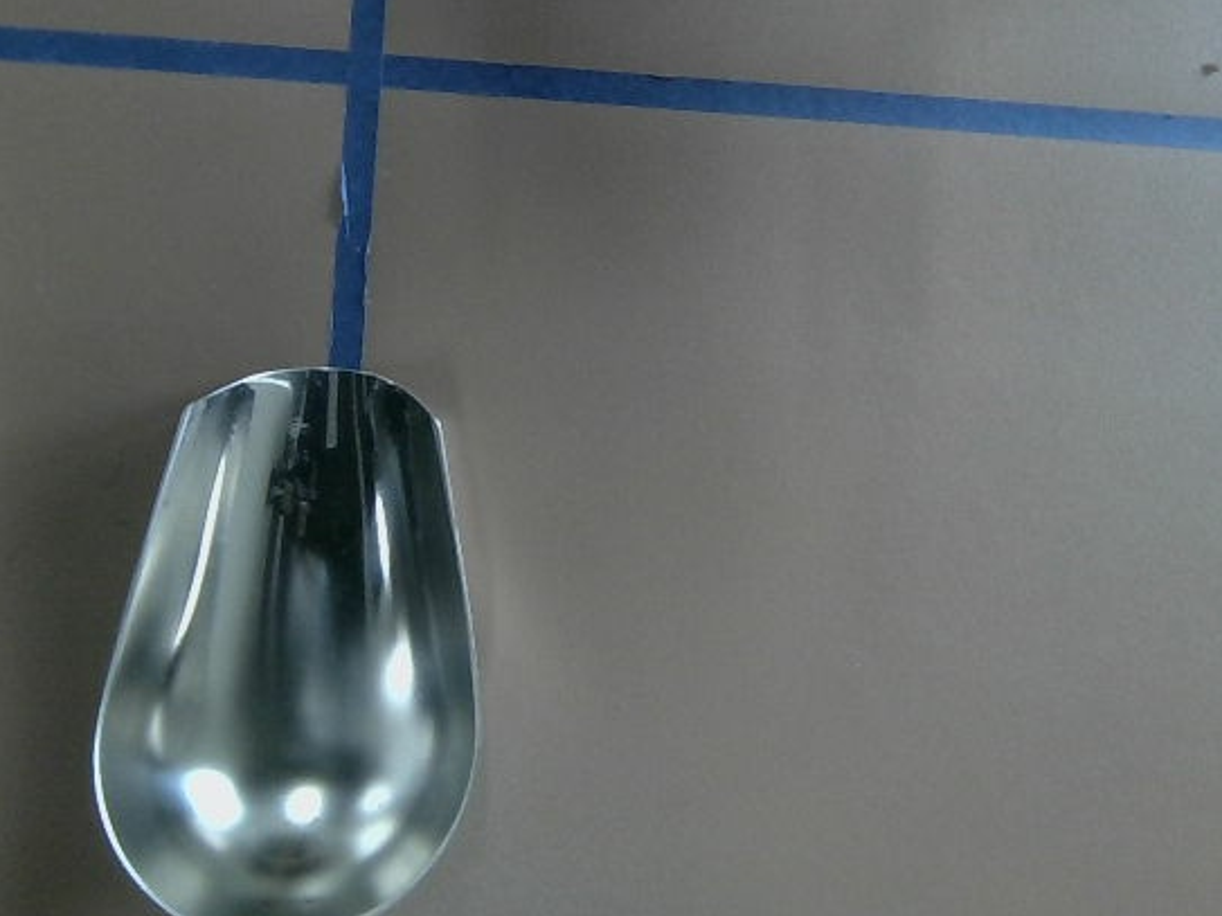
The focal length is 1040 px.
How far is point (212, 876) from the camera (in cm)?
27.2
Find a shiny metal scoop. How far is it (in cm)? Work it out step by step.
Pixel: (286, 739)
Edge pixels: (118, 643), (471, 643)
Size in pixels = 471 − 118 = 353 px
True size ≈ 9.4 cm
Depth = focal length × true size / size in pixels = 1040 × 9.4 / 353 = 27.7 cm
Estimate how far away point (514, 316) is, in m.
0.314
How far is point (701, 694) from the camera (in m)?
0.317
